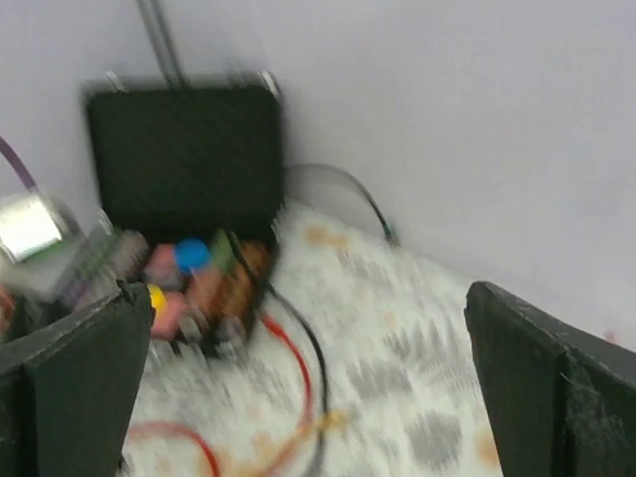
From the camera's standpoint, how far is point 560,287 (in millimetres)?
626

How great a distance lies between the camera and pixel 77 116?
0.808m

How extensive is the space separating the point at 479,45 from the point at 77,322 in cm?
48.4

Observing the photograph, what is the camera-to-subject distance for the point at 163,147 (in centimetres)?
79.8

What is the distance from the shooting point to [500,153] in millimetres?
568

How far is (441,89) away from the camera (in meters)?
0.569

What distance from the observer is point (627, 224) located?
52.1cm

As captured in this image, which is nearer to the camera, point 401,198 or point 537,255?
point 537,255

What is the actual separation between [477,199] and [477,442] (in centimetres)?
25.8

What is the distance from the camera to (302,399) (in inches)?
24.42

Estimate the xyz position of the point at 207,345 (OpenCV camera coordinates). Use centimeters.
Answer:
(-12.9, 12.4, 64.8)

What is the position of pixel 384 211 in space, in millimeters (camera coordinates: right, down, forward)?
(90, -37, 754)

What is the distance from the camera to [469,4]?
49.2 cm

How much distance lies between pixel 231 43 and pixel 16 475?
740 millimetres

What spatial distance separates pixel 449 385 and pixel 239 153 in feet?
1.345

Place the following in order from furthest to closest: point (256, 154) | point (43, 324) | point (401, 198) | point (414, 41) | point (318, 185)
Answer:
1. point (318, 185)
2. point (256, 154)
3. point (401, 198)
4. point (414, 41)
5. point (43, 324)

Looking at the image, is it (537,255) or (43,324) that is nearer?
(43,324)

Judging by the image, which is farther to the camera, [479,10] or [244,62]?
[244,62]

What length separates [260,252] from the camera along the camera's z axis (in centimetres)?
75.2

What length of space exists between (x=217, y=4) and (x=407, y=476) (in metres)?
0.610

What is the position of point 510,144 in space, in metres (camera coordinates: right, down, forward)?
(0.192, -0.094, 0.554)

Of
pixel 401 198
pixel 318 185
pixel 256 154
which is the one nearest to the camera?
pixel 401 198

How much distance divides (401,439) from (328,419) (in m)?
0.080
